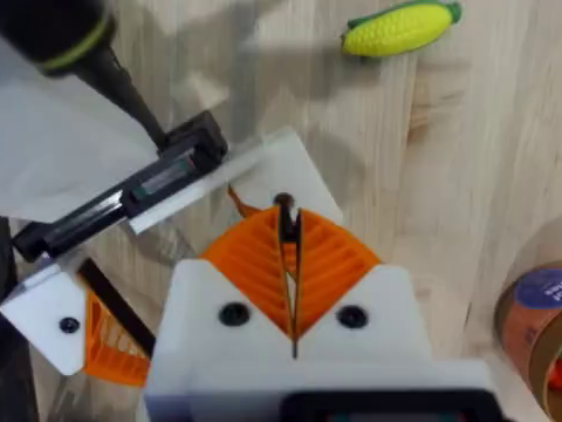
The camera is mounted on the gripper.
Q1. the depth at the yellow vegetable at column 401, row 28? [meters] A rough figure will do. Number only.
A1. 0.32

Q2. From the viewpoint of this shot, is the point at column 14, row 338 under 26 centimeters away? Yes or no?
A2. no

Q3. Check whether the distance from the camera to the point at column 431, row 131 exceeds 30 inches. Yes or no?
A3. no

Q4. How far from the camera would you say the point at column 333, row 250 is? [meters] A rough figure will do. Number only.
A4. 0.17

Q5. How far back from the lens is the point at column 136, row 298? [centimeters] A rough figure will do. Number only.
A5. 42

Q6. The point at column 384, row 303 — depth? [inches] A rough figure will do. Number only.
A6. 6

